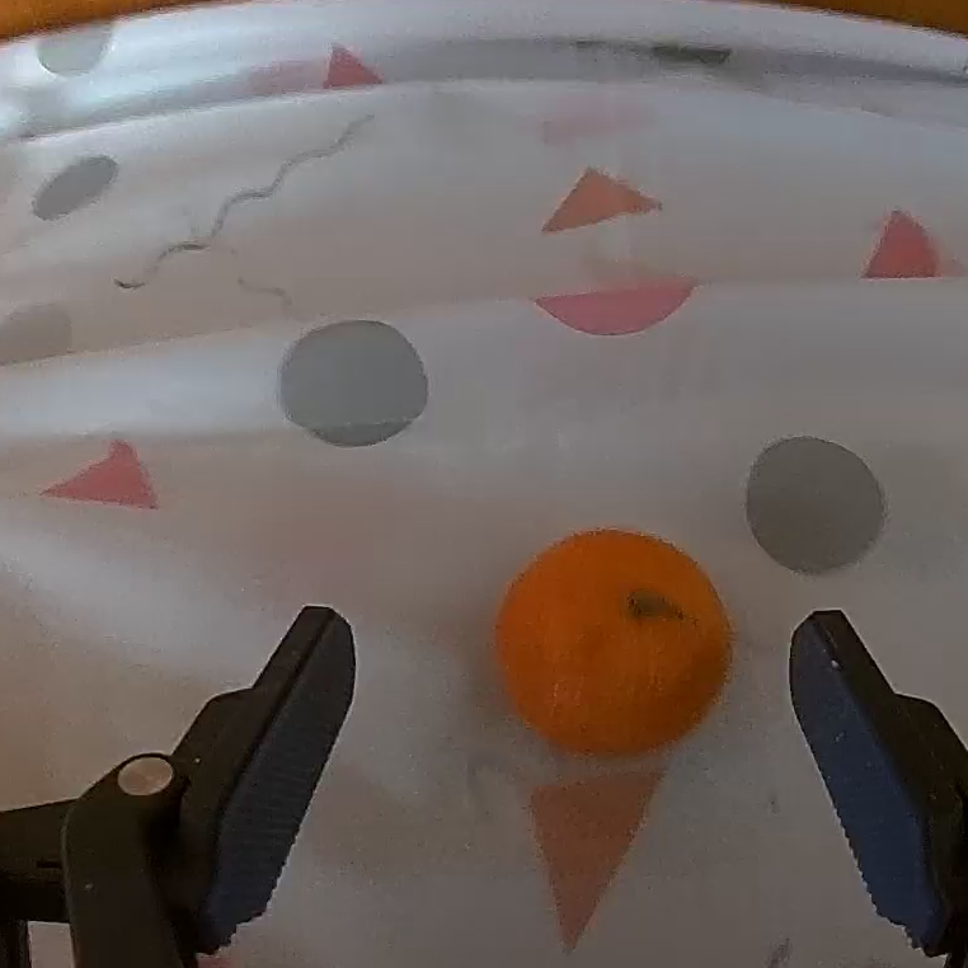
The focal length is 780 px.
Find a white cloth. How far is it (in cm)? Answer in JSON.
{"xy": [449, 314], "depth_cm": 15.7}
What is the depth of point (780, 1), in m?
0.262
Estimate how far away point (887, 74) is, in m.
0.259
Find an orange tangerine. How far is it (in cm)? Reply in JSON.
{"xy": [614, 640], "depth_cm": 11.4}
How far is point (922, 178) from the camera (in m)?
0.231
